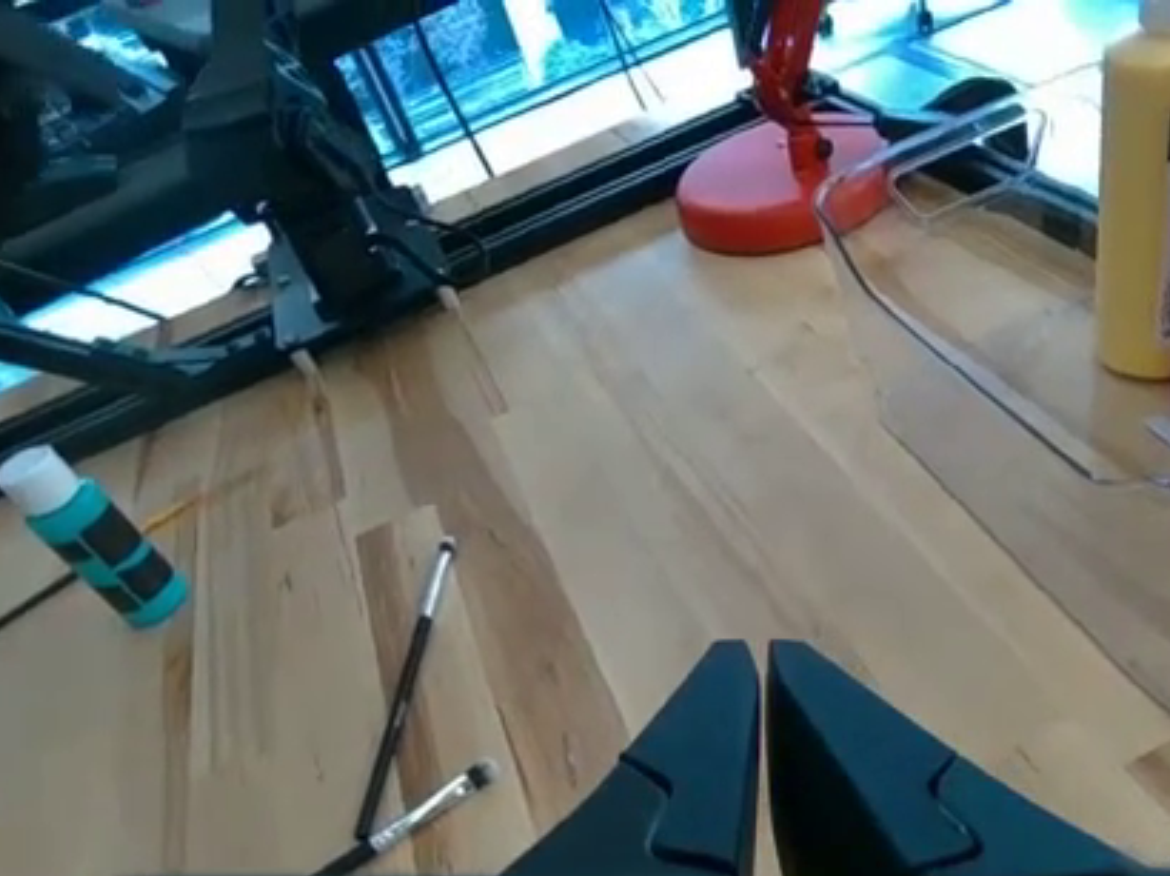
Report the longest visible dimension of the small teal bottle at (78, 523). In inches, please. Return JSON.
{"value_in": 4.0}
Okay, the small teal bottle at (78, 523) versus the yellow bottle at (1157, 61): which one's closer to the camera? Return JSON.
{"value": "yellow bottle"}
How far is the yellow bottle at (1157, 61) away from the small teal bottle at (78, 523) in inches? Return JSON.
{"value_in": 19.0}
